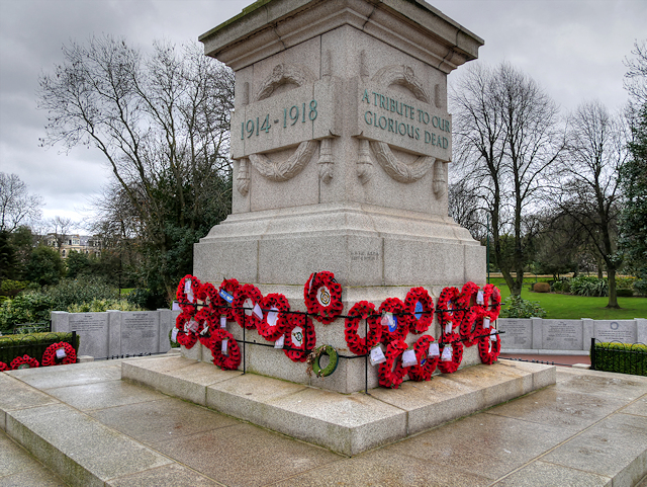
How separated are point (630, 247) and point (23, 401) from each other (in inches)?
888

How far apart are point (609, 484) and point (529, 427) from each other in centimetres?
131

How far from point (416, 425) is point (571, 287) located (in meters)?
43.5

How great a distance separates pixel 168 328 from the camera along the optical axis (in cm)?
1478

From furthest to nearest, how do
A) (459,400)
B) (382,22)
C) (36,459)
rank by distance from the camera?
(382,22)
(459,400)
(36,459)

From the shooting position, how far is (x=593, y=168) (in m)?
27.7

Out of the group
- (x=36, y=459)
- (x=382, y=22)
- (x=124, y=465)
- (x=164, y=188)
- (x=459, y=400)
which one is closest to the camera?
(x=124, y=465)

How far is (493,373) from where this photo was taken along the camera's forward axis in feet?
20.1

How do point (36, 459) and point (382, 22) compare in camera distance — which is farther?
point (382, 22)

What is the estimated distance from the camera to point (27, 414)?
15.9 feet

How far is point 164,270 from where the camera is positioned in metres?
21.7

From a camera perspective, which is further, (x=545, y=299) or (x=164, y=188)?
(x=545, y=299)

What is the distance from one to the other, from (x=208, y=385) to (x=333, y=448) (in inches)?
73.5

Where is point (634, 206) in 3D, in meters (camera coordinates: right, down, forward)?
(12.62, -1.52, 20.72)

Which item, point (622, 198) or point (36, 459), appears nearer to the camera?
point (36, 459)

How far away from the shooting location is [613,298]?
28.6 metres

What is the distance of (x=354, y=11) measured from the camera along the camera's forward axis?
19.0ft

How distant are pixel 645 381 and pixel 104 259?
148 ft

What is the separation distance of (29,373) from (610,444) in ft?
22.3

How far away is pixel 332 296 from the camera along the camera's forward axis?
494 cm

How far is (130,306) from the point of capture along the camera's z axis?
17.0m

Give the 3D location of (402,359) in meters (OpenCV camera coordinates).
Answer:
(0.81, 1.18, 5.18)

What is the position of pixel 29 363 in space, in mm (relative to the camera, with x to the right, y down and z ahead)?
(-4762, 1951, 8273)
